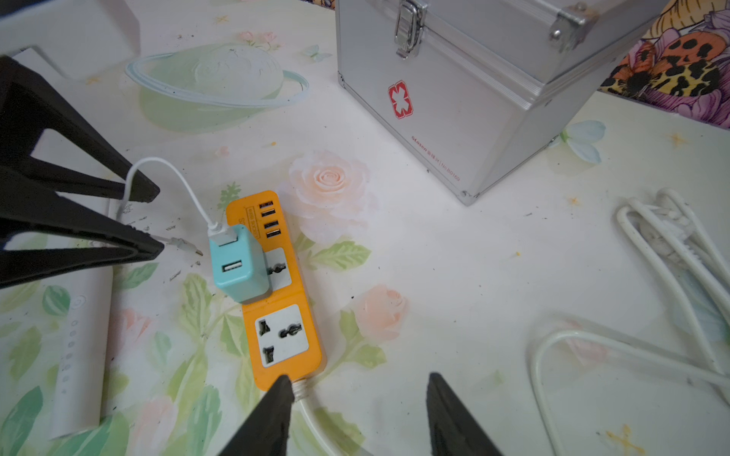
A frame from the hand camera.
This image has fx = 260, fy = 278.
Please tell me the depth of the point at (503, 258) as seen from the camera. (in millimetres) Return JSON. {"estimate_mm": 252}
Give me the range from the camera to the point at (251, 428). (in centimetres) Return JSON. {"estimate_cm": 7}
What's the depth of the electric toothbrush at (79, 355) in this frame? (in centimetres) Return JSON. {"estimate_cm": 19}
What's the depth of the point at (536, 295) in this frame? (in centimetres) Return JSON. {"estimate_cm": 24}
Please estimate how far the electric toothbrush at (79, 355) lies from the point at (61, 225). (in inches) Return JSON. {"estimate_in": 5}
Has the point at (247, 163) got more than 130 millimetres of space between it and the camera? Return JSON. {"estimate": true}
